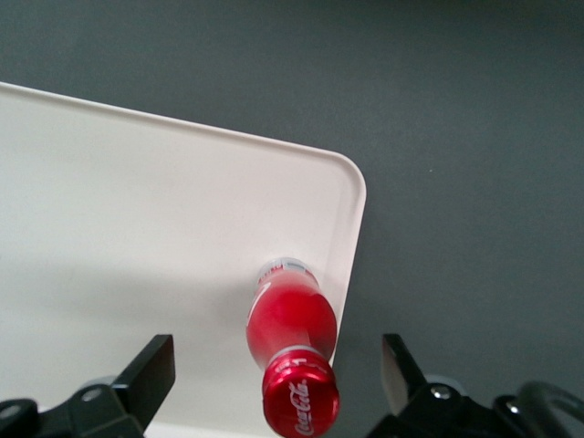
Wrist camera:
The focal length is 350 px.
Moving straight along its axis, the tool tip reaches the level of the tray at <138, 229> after 13.7 cm.
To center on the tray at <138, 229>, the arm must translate left.
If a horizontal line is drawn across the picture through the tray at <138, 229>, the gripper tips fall below it.
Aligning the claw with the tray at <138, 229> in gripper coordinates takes 12.1 cm to the left and 2.8 cm up.
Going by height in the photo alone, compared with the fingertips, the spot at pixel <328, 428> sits lower.
